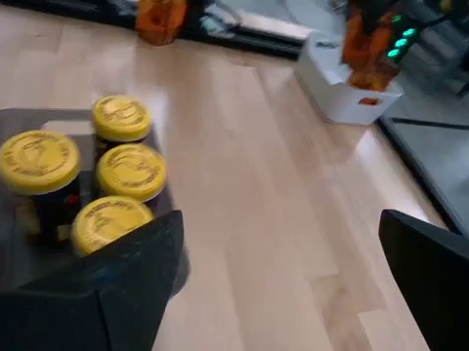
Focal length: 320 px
(1) The yellow-lidded spice jar at pixel (37, 156) would vanish from the frame earliest under a pan in which direction, left or right?
Solution: right
(2) The yellow-lidded spice jar at pixel (37, 156) is not as close as the yellow-lidded brown jar at pixel (112, 214) to which side edge of the photo, right or left?
Solution: right
(3) Of the gripper's right or left sides in the wrist camera view, which one lacks the yellow-lidded brown jar at pixel (112, 214)?
Solution: right
(4) If you rotated this photo by 180 degrees, would the yellow-lidded spice jar at pixel (37, 156) be the lower of the two, compared with the yellow-lidded brown jar at pixel (112, 214)?
Solution: yes
